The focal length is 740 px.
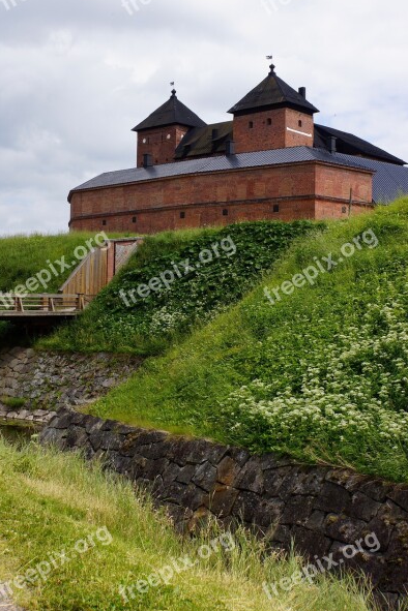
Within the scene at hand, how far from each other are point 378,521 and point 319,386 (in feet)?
12.3

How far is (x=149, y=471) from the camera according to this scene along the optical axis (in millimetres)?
12361

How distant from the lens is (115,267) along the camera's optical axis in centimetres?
2811

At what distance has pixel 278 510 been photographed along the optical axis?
9.76 m

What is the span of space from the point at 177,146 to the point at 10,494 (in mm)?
54906

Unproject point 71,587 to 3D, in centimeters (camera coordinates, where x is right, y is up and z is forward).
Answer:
(-112, -240, 626)

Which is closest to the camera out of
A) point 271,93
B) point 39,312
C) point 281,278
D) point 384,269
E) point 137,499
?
point 137,499

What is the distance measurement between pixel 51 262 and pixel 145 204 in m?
11.1

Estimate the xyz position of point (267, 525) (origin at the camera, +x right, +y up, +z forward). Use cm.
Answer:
(84, -292, 979)

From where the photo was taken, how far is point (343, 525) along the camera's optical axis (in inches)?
349

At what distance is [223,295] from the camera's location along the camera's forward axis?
22.4m

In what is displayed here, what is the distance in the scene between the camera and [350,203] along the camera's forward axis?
36.2m

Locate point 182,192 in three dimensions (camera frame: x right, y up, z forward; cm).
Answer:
(-115, 612, 4003)

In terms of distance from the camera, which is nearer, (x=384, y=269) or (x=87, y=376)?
(x=384, y=269)

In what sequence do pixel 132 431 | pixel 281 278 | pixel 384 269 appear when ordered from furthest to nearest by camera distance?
pixel 281 278, pixel 384 269, pixel 132 431

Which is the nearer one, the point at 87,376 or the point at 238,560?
the point at 238,560

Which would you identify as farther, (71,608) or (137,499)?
(137,499)

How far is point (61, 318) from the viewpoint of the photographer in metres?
26.0

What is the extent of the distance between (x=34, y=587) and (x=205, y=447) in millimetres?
5655

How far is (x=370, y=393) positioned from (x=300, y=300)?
5.85 meters

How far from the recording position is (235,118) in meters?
50.1

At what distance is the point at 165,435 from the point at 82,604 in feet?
22.2

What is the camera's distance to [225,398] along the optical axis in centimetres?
1319
